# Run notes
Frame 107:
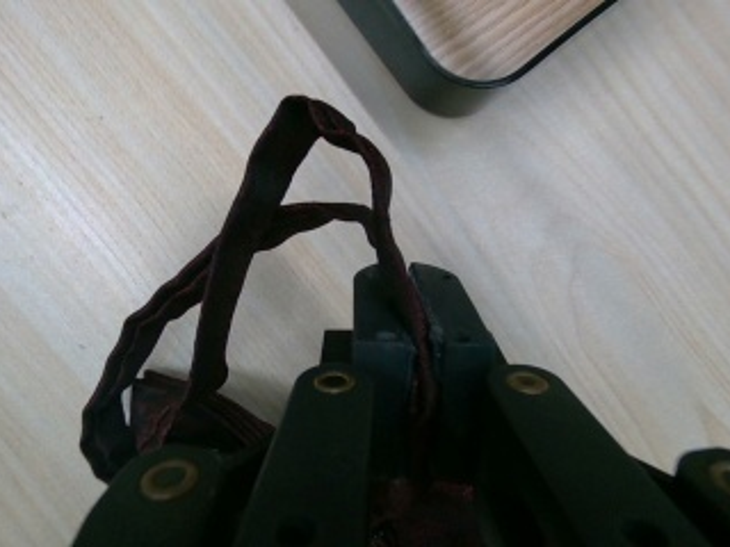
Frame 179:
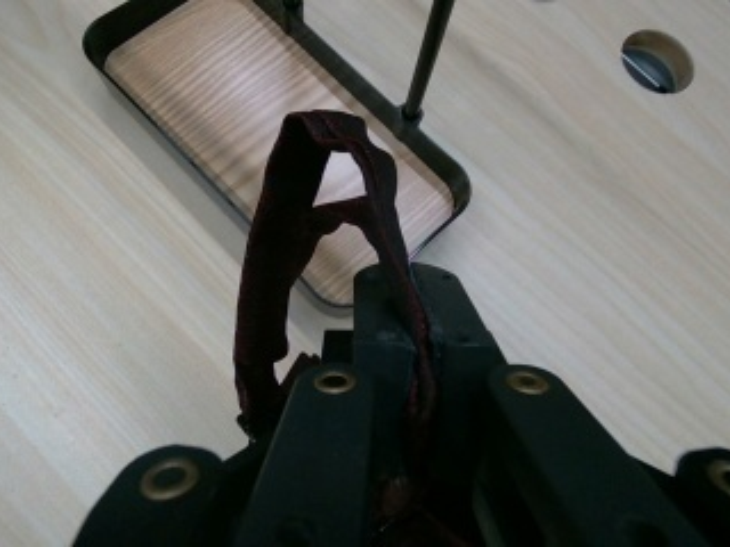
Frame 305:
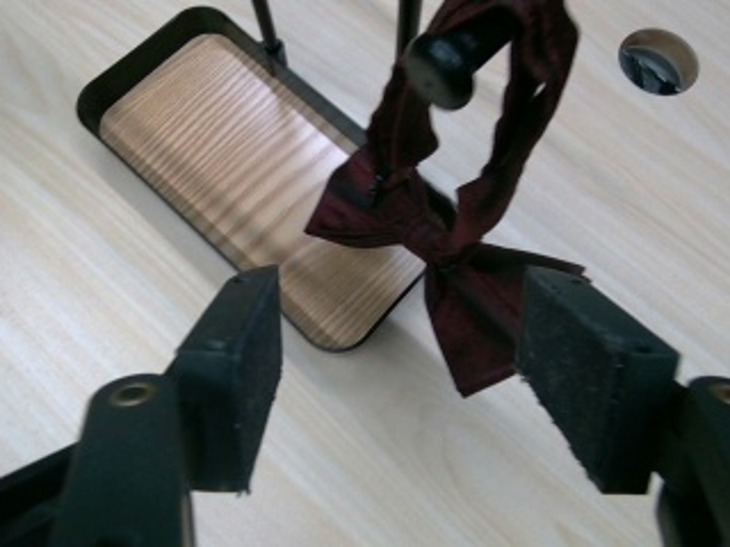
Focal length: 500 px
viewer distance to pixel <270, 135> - 28.2 cm
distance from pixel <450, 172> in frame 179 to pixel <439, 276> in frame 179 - 16.4 cm
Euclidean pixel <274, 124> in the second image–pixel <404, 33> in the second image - 10.7 cm
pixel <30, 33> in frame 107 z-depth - 15.0 cm
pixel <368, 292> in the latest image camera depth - 26.0 cm
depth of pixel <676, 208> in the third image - 28.3 cm
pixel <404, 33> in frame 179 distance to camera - 30.9 cm
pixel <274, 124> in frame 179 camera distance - 27.2 cm
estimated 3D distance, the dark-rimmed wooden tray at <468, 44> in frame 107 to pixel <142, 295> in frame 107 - 13.2 cm
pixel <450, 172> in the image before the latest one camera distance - 26.0 cm
